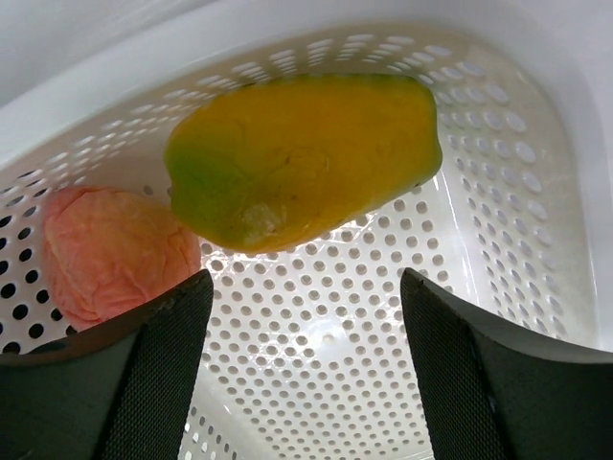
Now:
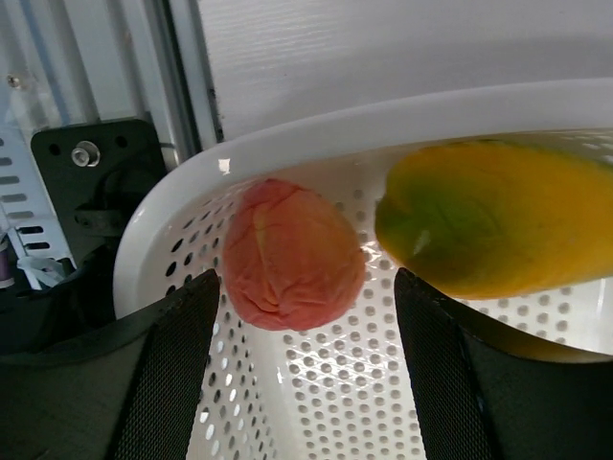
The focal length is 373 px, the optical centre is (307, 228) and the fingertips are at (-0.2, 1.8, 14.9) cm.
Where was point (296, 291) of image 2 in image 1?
[102, 294]
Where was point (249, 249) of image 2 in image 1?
[52, 264]
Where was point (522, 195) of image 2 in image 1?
[261, 135]
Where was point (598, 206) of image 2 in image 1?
[348, 121]
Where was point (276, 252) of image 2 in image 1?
[70, 262]
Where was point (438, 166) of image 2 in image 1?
[184, 129]
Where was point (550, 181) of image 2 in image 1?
[285, 111]
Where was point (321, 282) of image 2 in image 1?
[124, 278]
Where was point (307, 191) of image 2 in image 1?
[100, 190]
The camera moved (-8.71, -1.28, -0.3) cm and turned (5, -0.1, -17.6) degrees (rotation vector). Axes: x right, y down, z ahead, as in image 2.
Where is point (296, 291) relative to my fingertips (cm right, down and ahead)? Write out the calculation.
Same point in image 1: (102, 294)
Lens distortion: small
With the camera's turn undone = (102, 294) rotated by (-5, 0.1, 17.6) degrees = (85, 261)
Disparity in x = 85 - 296 = -211 px
Pixels from centre = 85 - 307 = -222 px
Depth = (focal length · move right - pixels from centre · move ahead) / disparity = (373 · (-8.71) - (-222) · (-0.3)) / (-211) = (-3248.83 - 66.6) / (-211) = -3315.43 / (-211) = 15.7 cm
Right of the camera = (x - centre x) · depth / focal length = (296 - 307) · 15.7 / 373 = -0.5 cm
Down from the camera = (y - centre y) · depth / focal length = (291 - 228) · 15.7 / 373 = 2.7 cm
Offset = (right, down, depth) - fingertips = (-0.5, 2.7, 15.7) - (-0.2, 1.8, 14.9) = (-0.3, 0.9, 0.8) cm
Is that point where the fingertips would close? maybe
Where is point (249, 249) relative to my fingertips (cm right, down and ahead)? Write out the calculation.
Same point in image 1: (52, 264)
Lens distortion: small
With the camera's turn undone = (52, 264) rotated by (-5, 0.1, 17.6) degrees = (48, 217)
Disparity in x = 48 - 249 = -201 px
Pixels from centre = 48 - 307 = -259 px
Depth = (focal length · move right - pixels from centre · move ahead) / disparity = (373 · (-8.71) - (-259) · (-0.3)) / (-201) = (-3248.83 - 77.7) / (-201) = -3326.53 / (-201) = 16.5 cm
Right of the camera = (x - centre x) · depth / focal length = (249 - 307) · 16.5 / 373 = -2.6 cm
Down from the camera = (y - centre y) · depth / focal length = (249 - 228) · 16.5 / 373 = 0.9 cm
Offset = (right, down, depth) - fingertips = (-2.6, 0.9, 16.5) - (-0.2, 1.8, 14.9) = (-2.4, -0.9, 1.6) cm
Is that point where the fingertips would close? no
